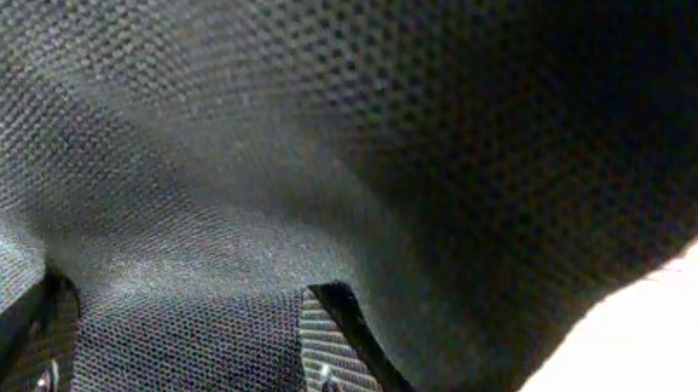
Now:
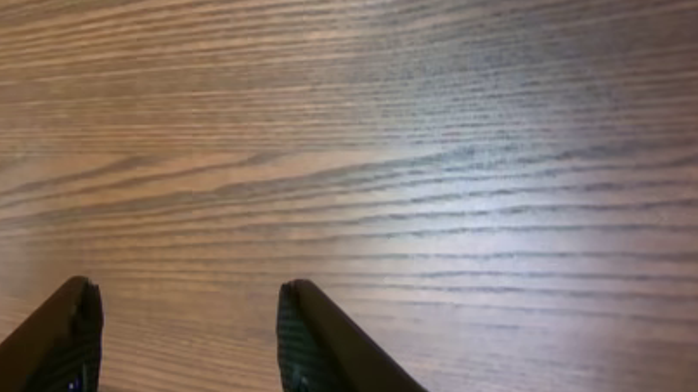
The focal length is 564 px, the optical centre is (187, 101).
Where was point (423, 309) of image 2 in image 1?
out of view
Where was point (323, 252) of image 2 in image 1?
out of view
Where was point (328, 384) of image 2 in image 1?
on the gripper
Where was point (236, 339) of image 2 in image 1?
out of view
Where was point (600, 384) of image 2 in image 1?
out of view
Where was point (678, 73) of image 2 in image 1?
out of view
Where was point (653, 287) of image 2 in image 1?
out of view
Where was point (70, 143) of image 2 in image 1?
out of view
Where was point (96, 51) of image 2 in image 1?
out of view
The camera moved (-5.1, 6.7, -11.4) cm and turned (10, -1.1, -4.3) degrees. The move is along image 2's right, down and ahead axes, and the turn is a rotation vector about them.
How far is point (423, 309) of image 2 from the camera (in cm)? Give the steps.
Same point in image 1: out of view, so can't triangulate
Depth by eye ≈ 25.1 cm
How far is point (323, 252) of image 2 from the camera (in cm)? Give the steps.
Same point in image 1: out of view, so can't triangulate
Depth by eye ≈ 26.4 cm
